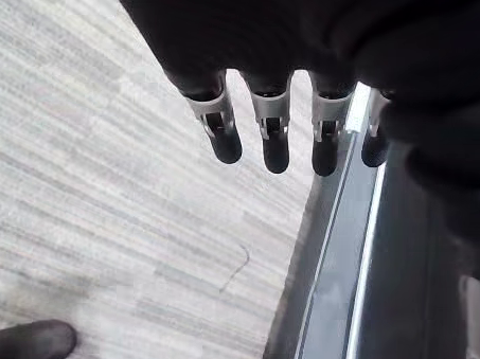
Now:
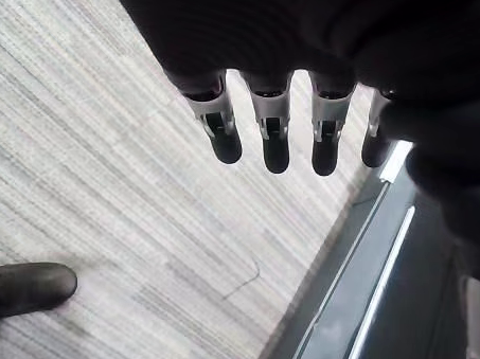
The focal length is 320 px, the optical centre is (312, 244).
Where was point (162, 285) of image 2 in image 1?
[157, 294]
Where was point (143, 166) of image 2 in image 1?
[101, 180]
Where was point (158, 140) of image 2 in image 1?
[108, 148]
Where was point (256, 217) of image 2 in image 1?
[232, 203]
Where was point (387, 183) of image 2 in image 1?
[354, 136]
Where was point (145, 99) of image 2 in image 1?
[81, 107]
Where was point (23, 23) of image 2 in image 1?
out of view
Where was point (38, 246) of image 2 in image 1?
[22, 290]
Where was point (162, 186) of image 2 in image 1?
[127, 196]
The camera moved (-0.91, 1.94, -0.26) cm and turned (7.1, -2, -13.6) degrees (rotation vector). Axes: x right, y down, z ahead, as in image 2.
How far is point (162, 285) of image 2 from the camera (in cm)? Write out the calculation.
In image 1: (157, 294)
Lens distortion: small
Corrected for the turn = (157, 294) rotated by (-7.1, 2, 13.6) degrees = (155, 297)
Parallax in y = 297 − 285 = 12 px
Pixels from centre = 297 − 244 = 53 px
Depth = (focal length × move down − pixels from centre × move ahead) ÷ parallax = (320 × 1.94 − 53 × (-0.26)) ÷ 12 = (620.8 − (-13.78)) ÷ 12 = 634.58 ÷ 12 = 52.9 cm
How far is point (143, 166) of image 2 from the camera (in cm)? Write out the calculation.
In image 1: (101, 180)
Lens distortion: small
Corrected for the turn = (101, 180) rotated by (-7.1, 2, 13.6) degrees = (137, 177)
Parallax in y = 177 − 166 = 11 px
Pixels from centre = 177 − 244 = -67 px
Depth = (focal length × move down − pixels from centre × move ahead) ÷ parallax = (320 × 1.94 − (-67) × (-0.26)) ÷ 11 = (620.8 − 17.42) ÷ 11 = 603.38 ÷ 11 = 54.9 cm
